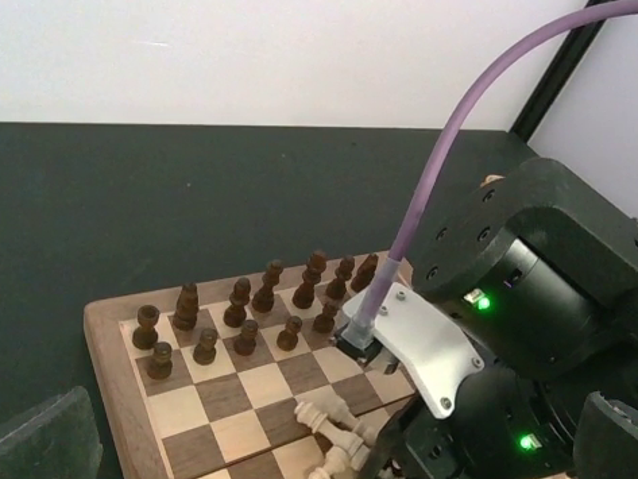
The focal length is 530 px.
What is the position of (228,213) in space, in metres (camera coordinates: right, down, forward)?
(-0.088, -0.025, 0.524)

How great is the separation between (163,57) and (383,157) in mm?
293

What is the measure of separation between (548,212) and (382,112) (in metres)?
0.637

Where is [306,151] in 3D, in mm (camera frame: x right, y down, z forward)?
(-15, -107, 651)

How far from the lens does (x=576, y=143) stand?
0.854 meters

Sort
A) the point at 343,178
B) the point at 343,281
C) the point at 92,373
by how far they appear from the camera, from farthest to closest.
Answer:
1. the point at 343,178
2. the point at 343,281
3. the point at 92,373

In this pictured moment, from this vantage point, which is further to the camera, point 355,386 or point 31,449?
point 355,386

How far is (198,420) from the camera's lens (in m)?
0.334

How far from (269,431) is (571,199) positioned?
0.810 ft

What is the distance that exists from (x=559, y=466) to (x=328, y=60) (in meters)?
0.565

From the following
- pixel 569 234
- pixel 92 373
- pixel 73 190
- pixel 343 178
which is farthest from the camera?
pixel 343 178

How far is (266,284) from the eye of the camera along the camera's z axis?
1.304ft

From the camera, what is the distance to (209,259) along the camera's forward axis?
47.2cm

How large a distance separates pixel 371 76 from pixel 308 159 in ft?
0.573

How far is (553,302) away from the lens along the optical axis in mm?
179

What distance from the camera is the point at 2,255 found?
0.411m

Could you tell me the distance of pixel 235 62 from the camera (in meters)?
0.623

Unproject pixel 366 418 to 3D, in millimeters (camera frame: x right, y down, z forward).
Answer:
(33, 126, 370)

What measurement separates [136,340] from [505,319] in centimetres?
25.8

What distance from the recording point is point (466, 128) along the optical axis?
883 mm

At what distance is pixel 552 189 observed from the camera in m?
0.174

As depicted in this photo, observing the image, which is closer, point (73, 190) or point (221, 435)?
point (221, 435)

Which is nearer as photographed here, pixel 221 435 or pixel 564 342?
pixel 564 342
